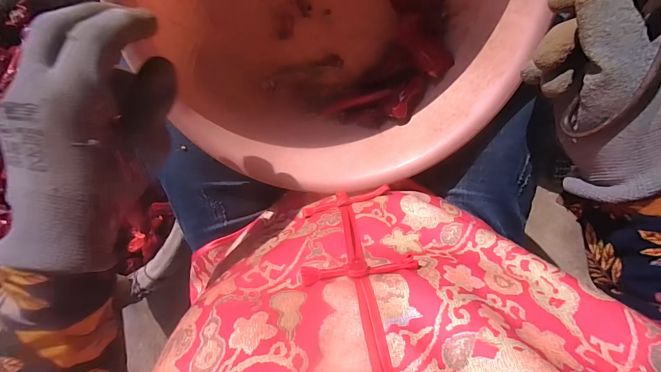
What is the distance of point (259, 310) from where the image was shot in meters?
0.203

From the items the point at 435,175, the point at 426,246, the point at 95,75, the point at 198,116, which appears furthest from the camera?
the point at 435,175

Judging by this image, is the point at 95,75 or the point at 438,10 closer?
the point at 95,75

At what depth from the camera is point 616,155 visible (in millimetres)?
221

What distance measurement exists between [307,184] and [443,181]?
0.149 metres

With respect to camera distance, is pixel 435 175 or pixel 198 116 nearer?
pixel 198 116

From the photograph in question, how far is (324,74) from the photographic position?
37.8 centimetres

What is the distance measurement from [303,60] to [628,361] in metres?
0.356

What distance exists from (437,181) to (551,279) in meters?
0.161

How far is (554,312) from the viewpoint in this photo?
0.211m

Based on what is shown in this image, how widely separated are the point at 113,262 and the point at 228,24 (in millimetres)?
245

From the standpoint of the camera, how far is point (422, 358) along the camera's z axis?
183mm

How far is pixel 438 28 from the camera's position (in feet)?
1.106

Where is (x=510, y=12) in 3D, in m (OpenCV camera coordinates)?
(0.150, -0.144, 0.279)

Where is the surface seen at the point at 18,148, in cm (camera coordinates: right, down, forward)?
(-16.6, -2.0, 17.9)

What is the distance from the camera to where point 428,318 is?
0.201 meters

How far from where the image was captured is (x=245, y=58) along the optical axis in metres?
0.356

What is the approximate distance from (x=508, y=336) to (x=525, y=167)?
0.679 feet

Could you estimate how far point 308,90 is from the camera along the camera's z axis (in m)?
0.383

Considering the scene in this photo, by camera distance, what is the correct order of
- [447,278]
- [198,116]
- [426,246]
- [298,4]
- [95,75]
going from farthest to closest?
[298,4] → [198,116] → [426,246] → [447,278] → [95,75]

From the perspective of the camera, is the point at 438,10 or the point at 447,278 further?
the point at 438,10

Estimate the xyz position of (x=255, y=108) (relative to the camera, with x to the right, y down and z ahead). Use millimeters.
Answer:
(-84, -87, 376)

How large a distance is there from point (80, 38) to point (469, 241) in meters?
0.285
